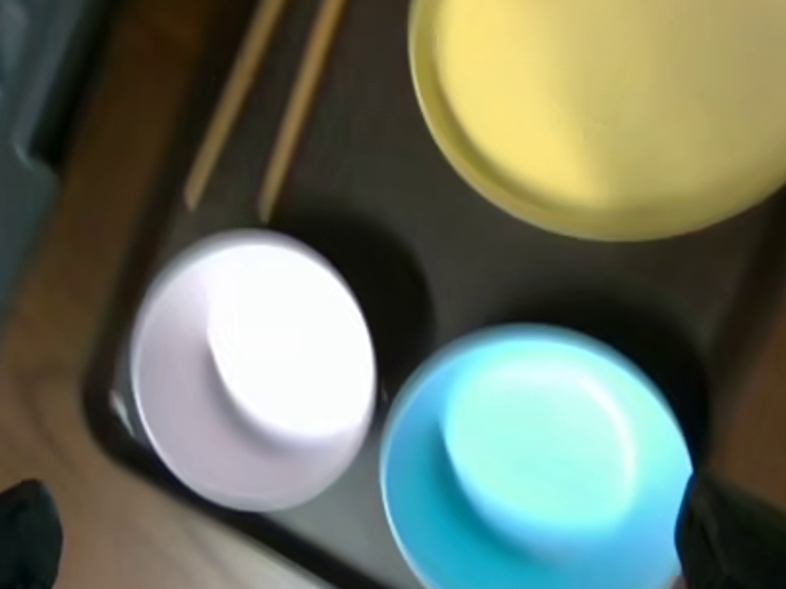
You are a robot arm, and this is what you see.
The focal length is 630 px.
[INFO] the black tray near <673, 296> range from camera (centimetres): 27.4
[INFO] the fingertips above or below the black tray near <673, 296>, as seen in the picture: below
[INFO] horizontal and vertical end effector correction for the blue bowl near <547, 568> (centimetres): right 8.4 and down 15.1
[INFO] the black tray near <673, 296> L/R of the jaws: right
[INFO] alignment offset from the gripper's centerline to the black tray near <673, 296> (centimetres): right 13.8 and down 4.0
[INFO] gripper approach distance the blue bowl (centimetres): 13.1
